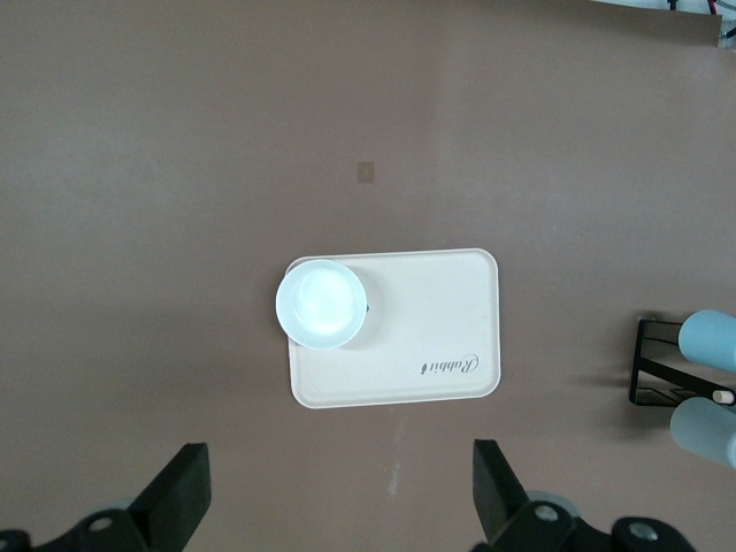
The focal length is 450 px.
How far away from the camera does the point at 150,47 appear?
0.600 meters

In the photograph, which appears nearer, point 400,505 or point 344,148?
point 344,148

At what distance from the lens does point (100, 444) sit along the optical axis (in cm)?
63.9

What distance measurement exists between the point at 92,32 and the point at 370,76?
0.379m

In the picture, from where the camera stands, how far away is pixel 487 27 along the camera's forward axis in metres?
0.621

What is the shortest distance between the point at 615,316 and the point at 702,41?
41.4cm

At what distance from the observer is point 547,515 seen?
10.2 centimetres

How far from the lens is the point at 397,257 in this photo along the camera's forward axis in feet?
2.101

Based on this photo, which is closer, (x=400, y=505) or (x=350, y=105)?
(x=350, y=105)

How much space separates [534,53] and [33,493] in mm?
955

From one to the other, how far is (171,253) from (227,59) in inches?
10.97

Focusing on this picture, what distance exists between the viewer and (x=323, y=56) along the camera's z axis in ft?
2.012

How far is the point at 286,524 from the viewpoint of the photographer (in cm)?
66.3

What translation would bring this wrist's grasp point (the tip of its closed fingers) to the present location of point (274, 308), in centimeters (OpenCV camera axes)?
(-12.9, -2.2, 47.4)

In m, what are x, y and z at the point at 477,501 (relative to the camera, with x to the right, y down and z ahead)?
(0.035, 0.072, 0.145)

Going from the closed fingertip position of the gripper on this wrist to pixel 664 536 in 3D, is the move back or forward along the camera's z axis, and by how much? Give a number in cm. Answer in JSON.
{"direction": "back", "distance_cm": 7.2}

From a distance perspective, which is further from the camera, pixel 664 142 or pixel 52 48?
pixel 664 142

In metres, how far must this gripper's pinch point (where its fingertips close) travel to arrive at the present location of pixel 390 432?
0.525

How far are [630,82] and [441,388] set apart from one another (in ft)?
1.714

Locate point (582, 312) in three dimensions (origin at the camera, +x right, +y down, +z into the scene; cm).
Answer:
(31.5, 4.7, 66.3)

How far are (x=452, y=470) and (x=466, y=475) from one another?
2.3cm

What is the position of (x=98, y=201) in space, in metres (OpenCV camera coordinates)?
(-0.379, -0.110, 0.613)

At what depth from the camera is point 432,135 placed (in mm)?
630

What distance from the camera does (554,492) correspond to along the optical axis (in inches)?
26.87

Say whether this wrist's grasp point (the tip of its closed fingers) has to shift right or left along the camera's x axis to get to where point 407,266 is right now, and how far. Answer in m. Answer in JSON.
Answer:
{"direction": "right", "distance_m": 0.062}
